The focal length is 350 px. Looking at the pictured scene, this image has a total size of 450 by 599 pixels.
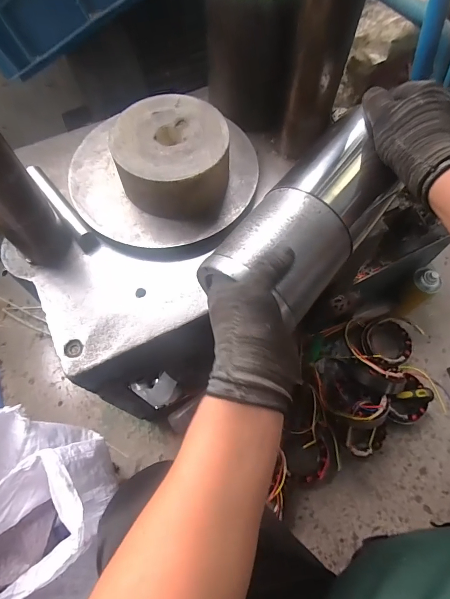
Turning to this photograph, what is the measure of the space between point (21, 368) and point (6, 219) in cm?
56.4

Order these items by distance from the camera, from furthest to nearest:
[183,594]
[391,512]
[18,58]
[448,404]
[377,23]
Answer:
[448,404] > [391,512] > [377,23] > [18,58] > [183,594]

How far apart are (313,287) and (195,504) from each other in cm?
22.1

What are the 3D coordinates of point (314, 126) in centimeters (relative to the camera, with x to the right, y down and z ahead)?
(12.1, -23.5, 47.8)

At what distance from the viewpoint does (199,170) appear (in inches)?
16.34

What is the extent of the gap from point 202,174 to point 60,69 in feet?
2.197

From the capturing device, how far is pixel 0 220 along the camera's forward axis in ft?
1.261

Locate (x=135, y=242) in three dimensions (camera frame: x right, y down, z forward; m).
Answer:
(-0.115, -0.073, 0.452)

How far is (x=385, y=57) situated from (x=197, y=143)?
16.37 inches

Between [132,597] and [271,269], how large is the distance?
251mm

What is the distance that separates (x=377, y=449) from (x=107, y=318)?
0.625 meters

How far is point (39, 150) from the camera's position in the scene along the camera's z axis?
1.751ft

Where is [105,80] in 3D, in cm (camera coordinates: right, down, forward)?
(-21.5, -39.4, 63.5)

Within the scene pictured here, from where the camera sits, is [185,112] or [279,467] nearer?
[185,112]

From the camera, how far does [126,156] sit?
0.419 m

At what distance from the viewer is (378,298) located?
87.6 cm

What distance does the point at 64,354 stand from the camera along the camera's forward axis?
1.366 ft

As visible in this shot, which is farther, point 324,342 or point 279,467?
point 324,342

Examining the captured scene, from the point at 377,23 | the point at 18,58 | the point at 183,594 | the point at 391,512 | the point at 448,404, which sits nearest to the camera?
the point at 183,594

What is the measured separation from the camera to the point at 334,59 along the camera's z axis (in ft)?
1.356

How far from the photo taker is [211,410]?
26.6cm

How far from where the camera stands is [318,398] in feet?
2.404

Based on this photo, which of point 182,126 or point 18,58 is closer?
point 182,126
